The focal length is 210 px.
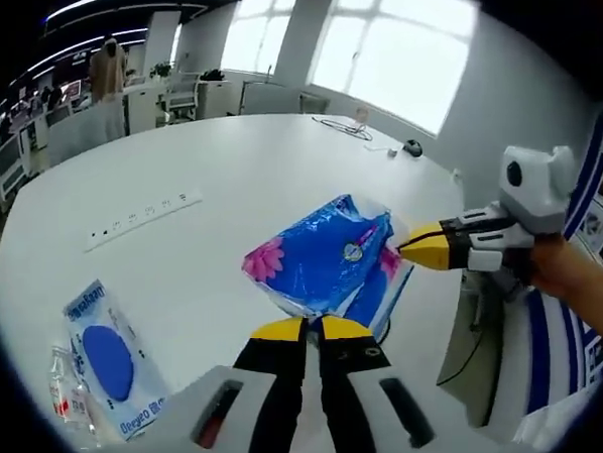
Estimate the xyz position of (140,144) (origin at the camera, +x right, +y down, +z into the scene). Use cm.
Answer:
(-59.4, -29.2, 56.9)

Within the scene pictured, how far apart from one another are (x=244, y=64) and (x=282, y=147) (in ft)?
11.53

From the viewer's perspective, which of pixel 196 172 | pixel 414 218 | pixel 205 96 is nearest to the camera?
pixel 196 172

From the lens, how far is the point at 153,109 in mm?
2016

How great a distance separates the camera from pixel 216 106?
2699 mm

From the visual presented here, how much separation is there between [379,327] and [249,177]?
0.49 meters

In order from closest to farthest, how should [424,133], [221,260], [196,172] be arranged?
[221,260] < [196,172] < [424,133]

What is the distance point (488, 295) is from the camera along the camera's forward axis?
128.2 cm

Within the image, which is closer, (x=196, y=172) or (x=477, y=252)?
(x=477, y=252)

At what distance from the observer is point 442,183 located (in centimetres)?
99.5

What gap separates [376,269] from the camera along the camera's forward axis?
0.534ft

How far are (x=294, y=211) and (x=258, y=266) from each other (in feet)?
1.15

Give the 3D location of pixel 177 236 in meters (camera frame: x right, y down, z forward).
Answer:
(-0.225, 0.019, 0.340)

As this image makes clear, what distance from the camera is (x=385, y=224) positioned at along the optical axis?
0.580 ft

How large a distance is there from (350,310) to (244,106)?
1555 mm

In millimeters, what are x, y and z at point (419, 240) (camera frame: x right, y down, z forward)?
(109, 13, 174)

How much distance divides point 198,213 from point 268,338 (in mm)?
374

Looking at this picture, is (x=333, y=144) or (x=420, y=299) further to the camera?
(x=333, y=144)

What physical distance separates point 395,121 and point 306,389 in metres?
2.32

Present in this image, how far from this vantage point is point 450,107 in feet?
4.64

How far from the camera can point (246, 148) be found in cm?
67.7

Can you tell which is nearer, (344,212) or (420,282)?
(344,212)

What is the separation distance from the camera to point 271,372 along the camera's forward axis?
63mm
